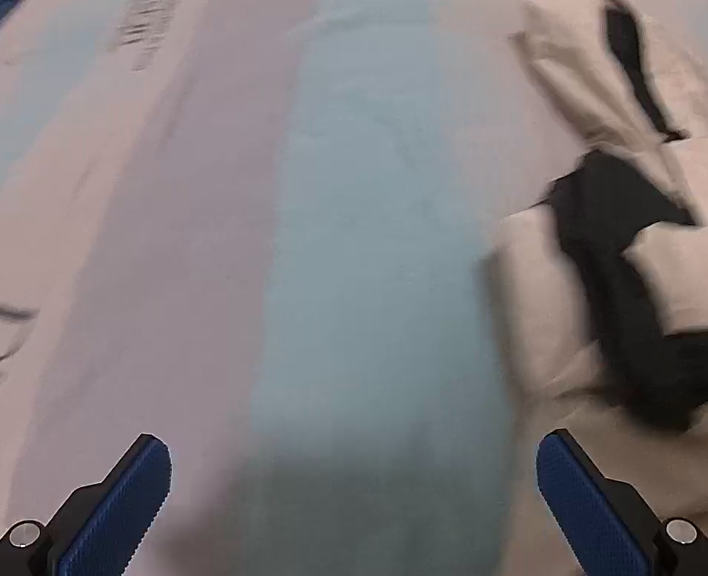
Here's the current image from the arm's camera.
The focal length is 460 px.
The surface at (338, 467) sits 0.231 metres from the camera.
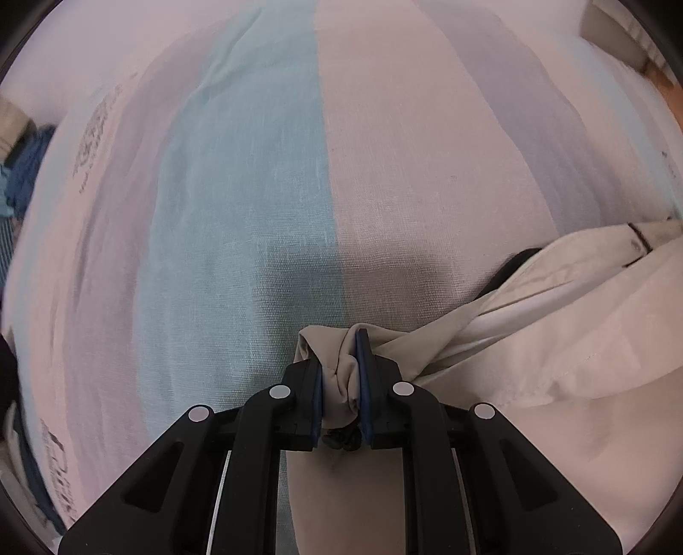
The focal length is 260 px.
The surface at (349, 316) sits 0.141 metres from the camera.
